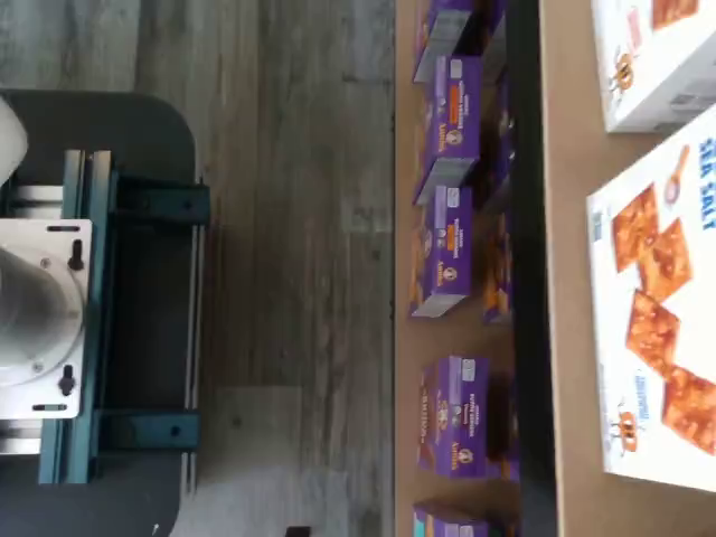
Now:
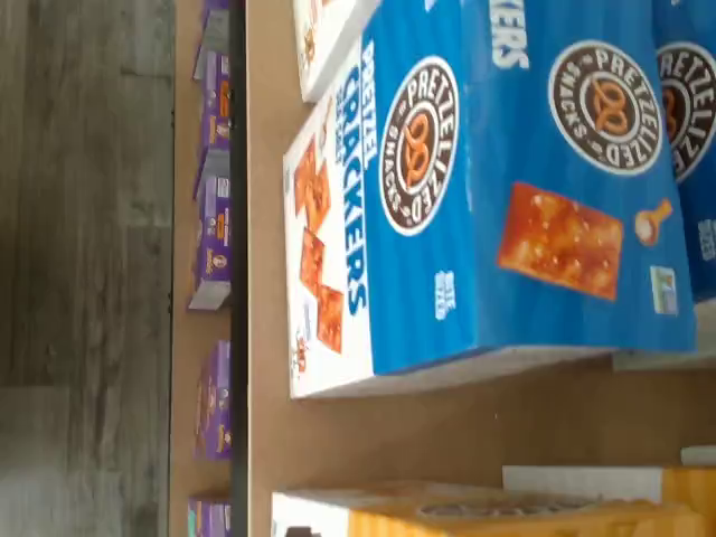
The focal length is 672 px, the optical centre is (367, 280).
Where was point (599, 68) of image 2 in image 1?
out of view
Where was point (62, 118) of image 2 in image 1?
[290, 129]
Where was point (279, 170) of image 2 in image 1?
[580, 211]
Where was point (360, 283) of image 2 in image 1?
out of view
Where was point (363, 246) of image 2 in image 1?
out of view
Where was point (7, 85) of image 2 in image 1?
[242, 101]
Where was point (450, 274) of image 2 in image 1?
out of view
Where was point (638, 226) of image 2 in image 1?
out of view
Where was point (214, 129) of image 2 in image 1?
[443, 137]
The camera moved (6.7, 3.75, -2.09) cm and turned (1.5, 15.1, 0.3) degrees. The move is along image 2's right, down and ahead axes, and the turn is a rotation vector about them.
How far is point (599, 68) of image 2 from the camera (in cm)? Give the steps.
In image 1: out of view, so can't triangulate
Depth by eye ≈ 19.6 cm
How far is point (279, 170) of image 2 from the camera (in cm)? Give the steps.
In image 1: (580, 211)
Lens distortion: small
Without the rotation = (580, 211) rotated by (-1.5, -15.1, -0.3) degrees = (396, 231)
Shift in x = 396 − 279 = 117 px
Pixels from centre = 396 − 367 = 29 px
Depth = (focal length × move right − pixels from centre × move ahead) ÷ shift = (672 × 6.7 − 29 × (-2.09)) ÷ 117 = (4502.4 − (-60.61)) ÷ 117 = 4563.01 ÷ 117 = 39.0 cm
